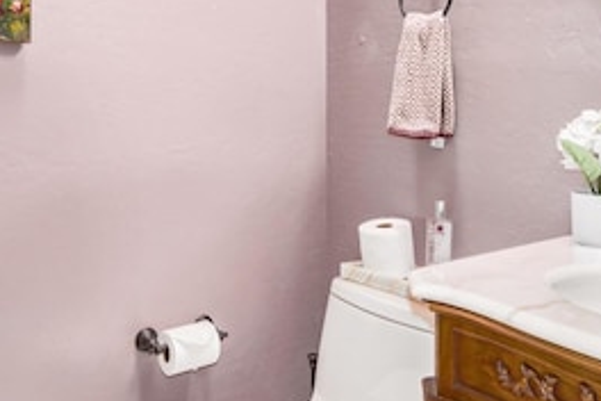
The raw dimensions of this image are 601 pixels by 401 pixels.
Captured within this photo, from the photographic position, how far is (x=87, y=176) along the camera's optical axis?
5.86ft

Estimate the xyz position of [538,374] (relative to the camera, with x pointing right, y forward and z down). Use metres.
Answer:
(0.34, 1.06, 0.24)

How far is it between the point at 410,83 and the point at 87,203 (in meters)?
0.86

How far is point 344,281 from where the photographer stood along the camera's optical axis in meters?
1.87

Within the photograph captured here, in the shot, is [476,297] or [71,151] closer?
[476,297]

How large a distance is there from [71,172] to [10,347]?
419 millimetres

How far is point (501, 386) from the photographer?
1132mm

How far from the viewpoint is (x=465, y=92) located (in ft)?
5.83

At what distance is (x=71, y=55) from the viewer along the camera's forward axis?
1.71 metres

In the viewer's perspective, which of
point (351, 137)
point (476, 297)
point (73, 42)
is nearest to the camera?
point (476, 297)

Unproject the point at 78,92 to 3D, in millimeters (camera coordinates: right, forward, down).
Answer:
(-539, 1734, -266)

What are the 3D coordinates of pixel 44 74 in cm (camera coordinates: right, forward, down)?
(-60, 168, -30)

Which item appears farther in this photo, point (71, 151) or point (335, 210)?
point (335, 210)

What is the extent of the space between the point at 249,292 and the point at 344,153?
0.49 metres

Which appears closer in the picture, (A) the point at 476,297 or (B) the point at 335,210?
(A) the point at 476,297

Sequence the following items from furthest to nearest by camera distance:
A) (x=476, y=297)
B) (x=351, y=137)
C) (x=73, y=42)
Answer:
(x=351, y=137), (x=73, y=42), (x=476, y=297)

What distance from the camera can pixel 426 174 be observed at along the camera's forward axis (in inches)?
75.5

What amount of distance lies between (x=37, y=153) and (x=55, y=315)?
0.39m

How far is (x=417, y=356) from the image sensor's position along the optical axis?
65.9 inches

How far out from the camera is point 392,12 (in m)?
1.95

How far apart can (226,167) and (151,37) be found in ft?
1.38

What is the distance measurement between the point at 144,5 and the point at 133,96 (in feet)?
0.77

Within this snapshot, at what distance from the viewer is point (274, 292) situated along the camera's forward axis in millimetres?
2171
